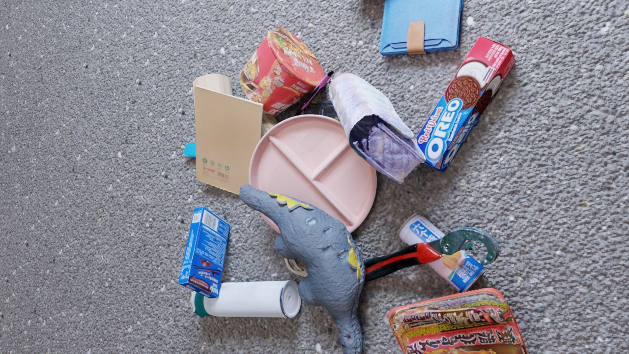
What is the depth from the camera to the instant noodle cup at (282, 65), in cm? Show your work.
Edge pixels: (249, 99), (305, 44)
Real span across the line of sight ≈ 14.5 cm
Span in pixels = √((305 − 249)² + (99 − 44)²) = 78 px
Focal length ≈ 450 px
Depth = focal length × real span ÷ span in pixels = 450 × 14.5 ÷ 78 = 83.7 cm
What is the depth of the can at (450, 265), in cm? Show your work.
Edge pixels: (405, 222), (475, 282)
Real span across the line of sight ≈ 14.2 cm
Span in pixels = √((475 − 405)² + (282 − 222)²) = 92 px
Depth = focal length × real span ÷ span in pixels = 450 × 14.2 ÷ 92 = 69.5 cm
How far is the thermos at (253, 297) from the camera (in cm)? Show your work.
Edge pixels: (191, 299), (301, 299)
Real span across the line of sight ≈ 21.1 cm
Span in pixels = 301 − 191 = 110 px
Depth = focal length × real span ÷ span in pixels = 450 × 21.1 ÷ 110 = 86.3 cm
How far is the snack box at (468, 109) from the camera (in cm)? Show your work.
Edge pixels: (500, 43), (426, 164)
Real span across the line of sight ≈ 21.9 cm
Span in pixels = √((500 − 426)² + (164 − 43)²) = 142 px
Depth = focal length × real span ÷ span in pixels = 450 × 21.9 ÷ 142 = 69.4 cm
